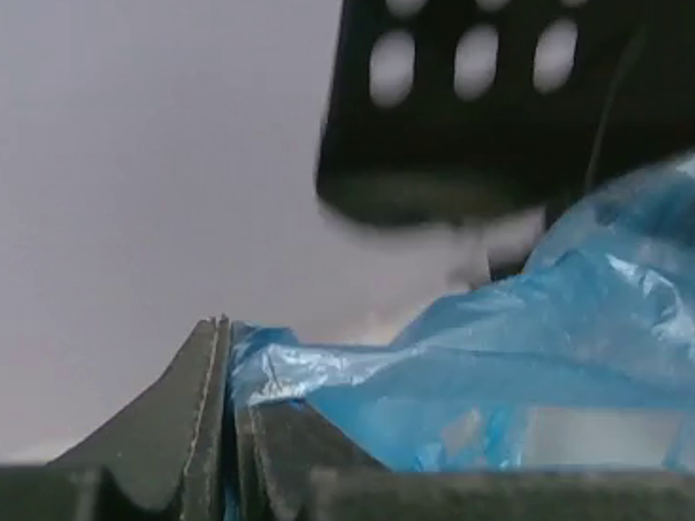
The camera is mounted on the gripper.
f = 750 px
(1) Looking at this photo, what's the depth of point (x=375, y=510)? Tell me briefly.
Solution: About 33 mm from the camera.
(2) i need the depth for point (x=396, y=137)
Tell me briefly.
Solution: 366 mm, roughly.
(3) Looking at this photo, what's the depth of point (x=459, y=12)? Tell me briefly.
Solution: Roughly 338 mm.
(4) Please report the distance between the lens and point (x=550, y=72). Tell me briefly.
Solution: 378 mm, roughly.
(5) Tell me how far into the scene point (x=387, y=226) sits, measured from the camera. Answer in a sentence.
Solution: The depth is 365 mm.
